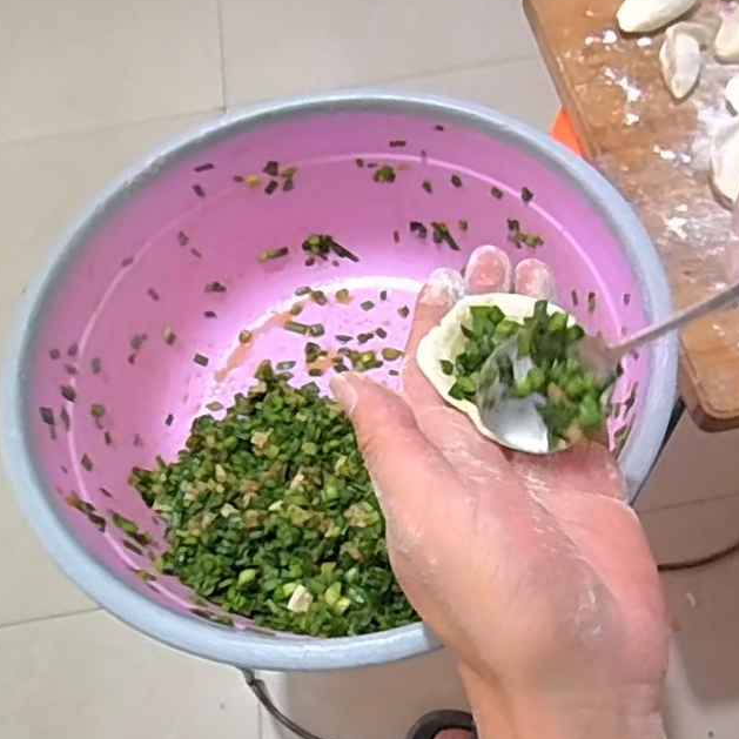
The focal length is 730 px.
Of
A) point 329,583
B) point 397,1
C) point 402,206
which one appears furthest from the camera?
point 397,1

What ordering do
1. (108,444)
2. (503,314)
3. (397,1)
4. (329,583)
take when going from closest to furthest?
(503,314), (329,583), (108,444), (397,1)

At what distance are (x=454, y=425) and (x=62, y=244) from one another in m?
0.231

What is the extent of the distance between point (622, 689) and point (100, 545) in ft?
0.707

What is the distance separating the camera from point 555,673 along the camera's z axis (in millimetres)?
191

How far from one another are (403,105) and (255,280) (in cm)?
14.0

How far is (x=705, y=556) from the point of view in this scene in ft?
2.557

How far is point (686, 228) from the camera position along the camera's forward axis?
1.429ft

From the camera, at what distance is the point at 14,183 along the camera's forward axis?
1.317 meters

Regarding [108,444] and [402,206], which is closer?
[108,444]

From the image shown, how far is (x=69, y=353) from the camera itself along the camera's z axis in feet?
1.230

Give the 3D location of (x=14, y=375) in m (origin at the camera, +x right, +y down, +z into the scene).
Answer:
(-0.156, 0.003, 0.335)

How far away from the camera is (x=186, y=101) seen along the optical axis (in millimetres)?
1297

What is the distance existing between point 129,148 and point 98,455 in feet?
3.452

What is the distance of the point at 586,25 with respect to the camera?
1.770 ft

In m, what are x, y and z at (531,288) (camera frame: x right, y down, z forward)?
(0.062, -0.031, 0.277)

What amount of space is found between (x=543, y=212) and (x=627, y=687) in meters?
0.259

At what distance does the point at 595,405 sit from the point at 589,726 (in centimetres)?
9.6

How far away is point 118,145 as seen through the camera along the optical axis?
129.8 cm

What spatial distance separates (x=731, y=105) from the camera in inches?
18.72

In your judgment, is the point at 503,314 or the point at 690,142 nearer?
the point at 503,314

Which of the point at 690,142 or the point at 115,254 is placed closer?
the point at 115,254

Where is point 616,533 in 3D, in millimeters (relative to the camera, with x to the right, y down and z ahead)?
(82, 55, 236)
